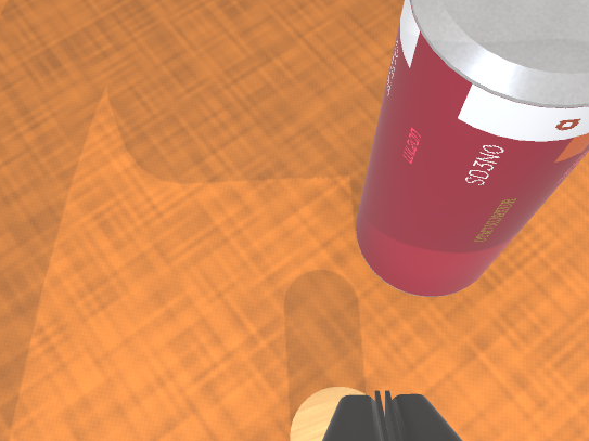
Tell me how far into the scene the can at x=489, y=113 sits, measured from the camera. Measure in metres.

about 0.124 metres

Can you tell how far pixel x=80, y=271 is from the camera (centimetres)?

about 24.1 centimetres

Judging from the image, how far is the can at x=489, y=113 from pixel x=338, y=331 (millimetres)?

about 126 millimetres

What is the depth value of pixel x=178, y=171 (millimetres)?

about 258 millimetres

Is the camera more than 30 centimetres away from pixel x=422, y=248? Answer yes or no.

no

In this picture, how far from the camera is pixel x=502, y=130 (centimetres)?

about 12.7 centimetres

